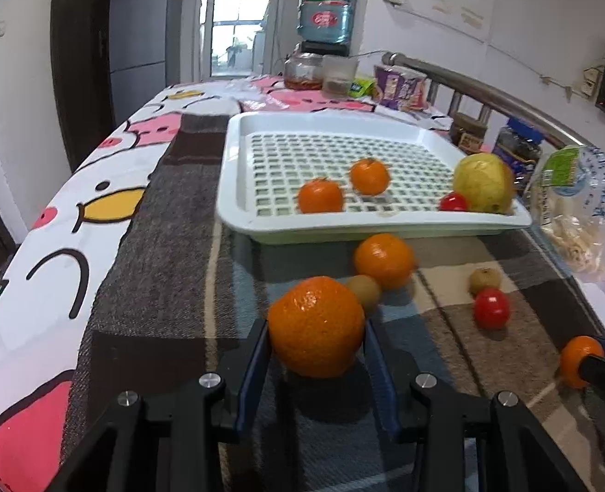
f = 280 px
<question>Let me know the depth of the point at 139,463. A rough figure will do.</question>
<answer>Estimated at 5 centimetres.</answer>
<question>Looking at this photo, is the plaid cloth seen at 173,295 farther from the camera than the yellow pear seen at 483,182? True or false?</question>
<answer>False.</answer>
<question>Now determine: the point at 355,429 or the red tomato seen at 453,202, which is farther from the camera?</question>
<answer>The red tomato seen at 453,202 is the more distant one.</answer>
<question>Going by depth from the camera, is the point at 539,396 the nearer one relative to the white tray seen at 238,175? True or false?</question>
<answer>True.</answer>
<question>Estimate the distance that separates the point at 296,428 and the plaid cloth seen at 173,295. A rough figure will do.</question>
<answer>11 centimetres or so.</answer>
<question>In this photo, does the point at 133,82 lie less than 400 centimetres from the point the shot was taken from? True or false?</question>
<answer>True.</answer>
